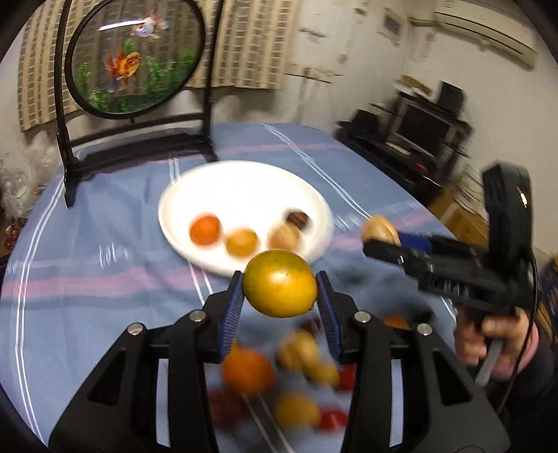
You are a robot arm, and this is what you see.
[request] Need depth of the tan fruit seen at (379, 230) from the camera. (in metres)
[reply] about 0.181 m
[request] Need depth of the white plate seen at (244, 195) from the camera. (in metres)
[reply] about 0.371 m
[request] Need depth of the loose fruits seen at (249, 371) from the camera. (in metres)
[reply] about 0.143 m
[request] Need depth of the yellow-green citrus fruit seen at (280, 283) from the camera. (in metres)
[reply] about 0.105 m
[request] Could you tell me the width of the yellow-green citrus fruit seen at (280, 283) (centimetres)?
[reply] about 4.0 cm
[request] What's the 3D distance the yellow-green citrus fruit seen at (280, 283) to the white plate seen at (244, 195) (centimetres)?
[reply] about 28.3 cm
